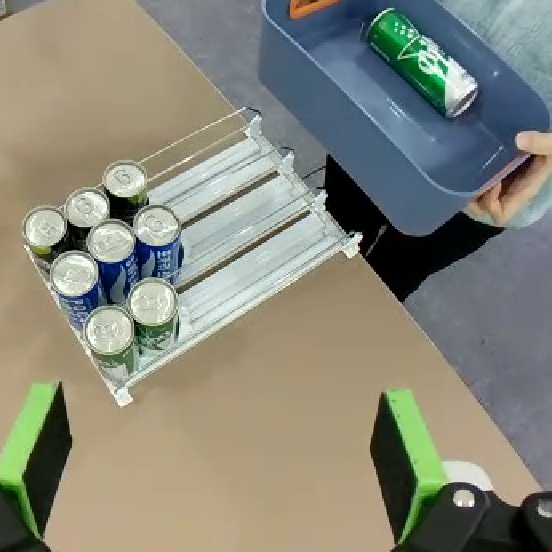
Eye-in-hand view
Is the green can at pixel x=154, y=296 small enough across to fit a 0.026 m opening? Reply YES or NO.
NO
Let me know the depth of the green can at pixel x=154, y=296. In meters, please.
0.585 m
